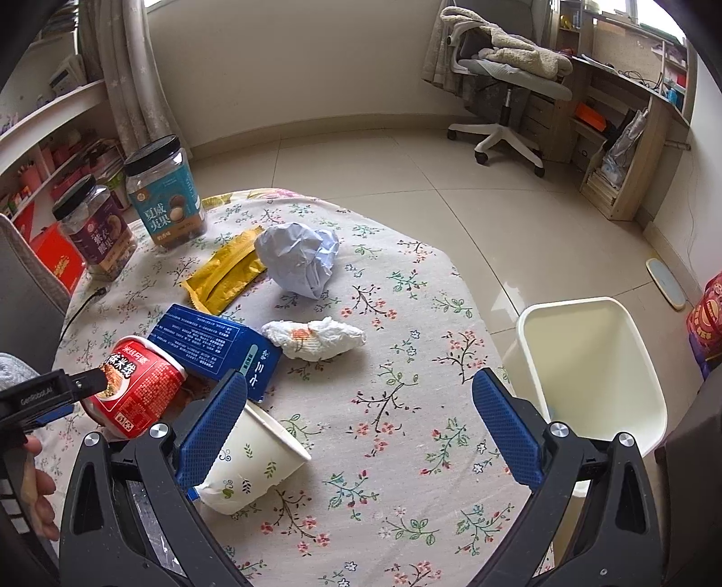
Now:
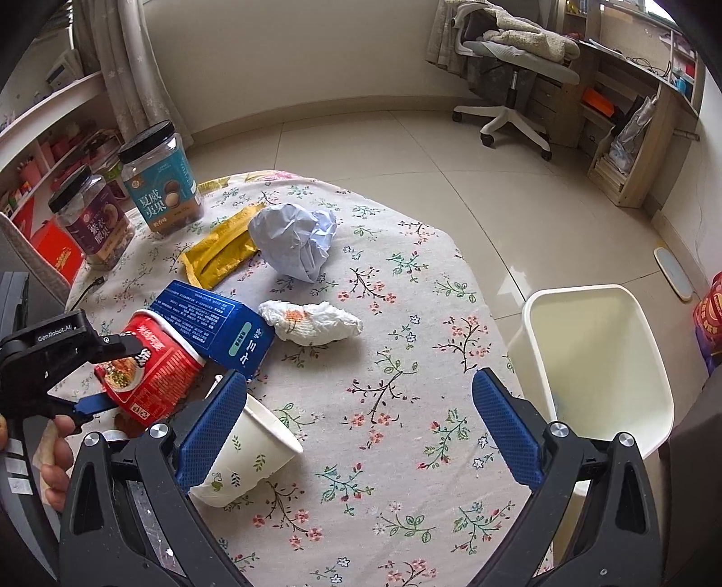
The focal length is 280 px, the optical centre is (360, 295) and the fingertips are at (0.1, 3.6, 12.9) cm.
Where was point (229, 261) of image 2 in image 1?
[235, 284]
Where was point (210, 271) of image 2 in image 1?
[216, 296]
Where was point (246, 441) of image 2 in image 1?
[258, 449]
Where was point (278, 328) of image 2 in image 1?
[286, 348]
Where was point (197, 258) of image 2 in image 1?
[201, 284]
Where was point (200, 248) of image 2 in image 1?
[202, 274]
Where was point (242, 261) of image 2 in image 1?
[248, 283]
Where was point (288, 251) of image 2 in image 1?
[294, 269]
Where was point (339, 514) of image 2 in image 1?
[346, 520]
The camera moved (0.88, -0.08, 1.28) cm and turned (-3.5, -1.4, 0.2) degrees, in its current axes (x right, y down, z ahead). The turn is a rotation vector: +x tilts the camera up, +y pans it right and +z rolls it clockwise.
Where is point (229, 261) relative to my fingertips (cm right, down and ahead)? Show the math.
Match in image 1: (235, 284)
Lens distortion: too large to triangulate
Estimated depth ≈ 28.8 cm
Right of the camera ≈ -14.8 cm
Down from the camera ≈ -3.8 cm
From the fingertips = (right, down, depth) - fingertips = (-14.8, -3.8, 28.8) - (0.1, 3.6, 12.9) = (-14.9, -7.4, 15.9) cm
Would closing now pinch that exact spot? no
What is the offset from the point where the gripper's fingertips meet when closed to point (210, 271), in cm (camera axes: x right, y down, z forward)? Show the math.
Match in image 1: (216, 296)
Lens distortion: too large to triangulate
Estimated depth ≈ 28.1 cm
Right of the camera ≈ -17.0 cm
Down from the camera ≈ -2.7 cm
From the fingertips = (right, down, depth) - fingertips = (-17.0, -2.7, 28.1) - (0.1, 3.6, 12.9) = (-17.1, -6.3, 15.2) cm
Would closing now pinch that exact spot? no
